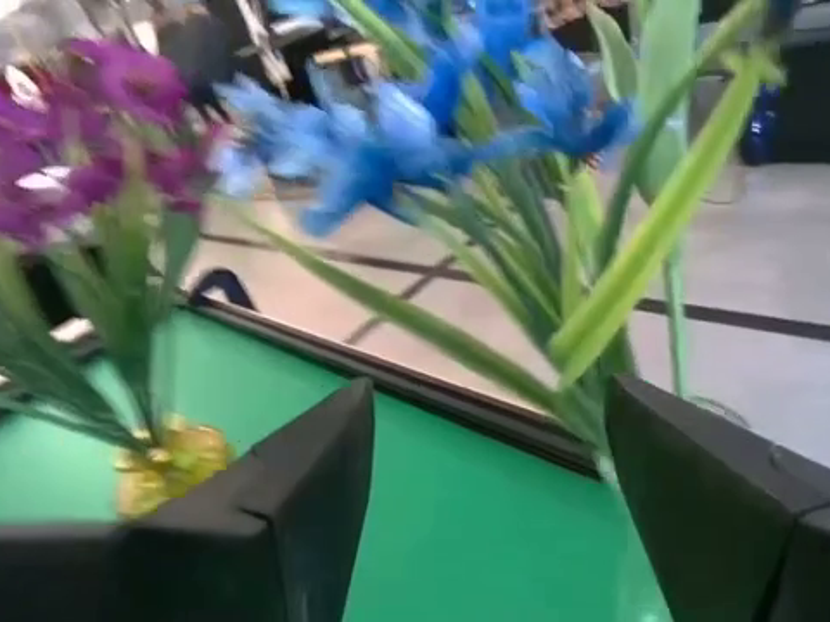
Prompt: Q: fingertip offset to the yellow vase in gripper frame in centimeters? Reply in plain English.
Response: Go 16.6 cm left, 15.0 cm down and 17.2 cm forward.

